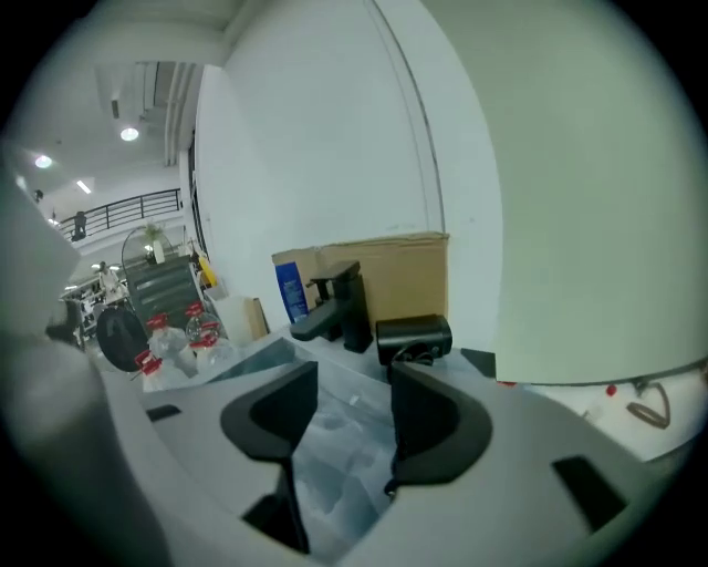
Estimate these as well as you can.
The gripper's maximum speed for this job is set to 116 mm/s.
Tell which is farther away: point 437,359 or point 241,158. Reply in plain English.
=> That's point 241,158.
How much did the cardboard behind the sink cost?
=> The photo can't show that.
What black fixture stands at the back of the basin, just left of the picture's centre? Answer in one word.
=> Tap
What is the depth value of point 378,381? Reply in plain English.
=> Approximately 235mm.
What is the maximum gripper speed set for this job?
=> 116 mm/s
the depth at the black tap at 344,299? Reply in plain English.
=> 282mm or so.
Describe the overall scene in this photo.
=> A gripper with black fingers points into a pale basin with a black fixture at its back edge and a piece of brown cardboard behind it. Clear bottles with red tops stand to the left, and a large indoor space with ceiling lights and a railed upper level is visible beyond. A pale wall and a greenish panel fill the right side.
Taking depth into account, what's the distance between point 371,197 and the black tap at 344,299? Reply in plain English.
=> My estimate is 222mm.
